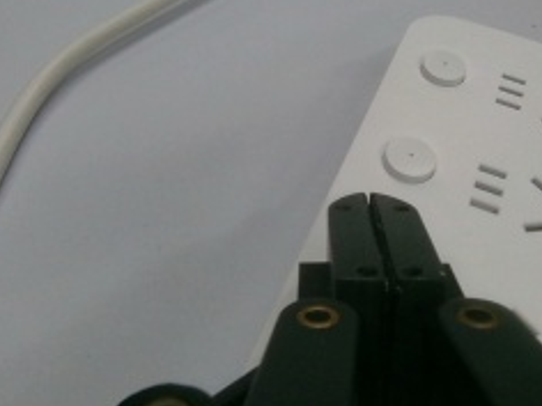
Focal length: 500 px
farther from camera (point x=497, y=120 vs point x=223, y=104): Point x=223, y=104
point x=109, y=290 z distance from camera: 14.5 cm
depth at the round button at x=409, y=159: 13.2 cm
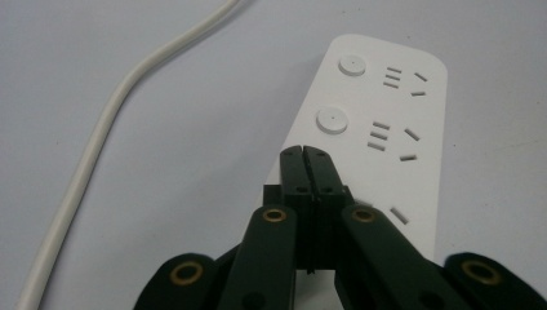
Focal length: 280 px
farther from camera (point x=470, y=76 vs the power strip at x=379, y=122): Point x=470, y=76
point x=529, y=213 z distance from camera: 14.2 cm
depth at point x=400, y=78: 15.0 cm
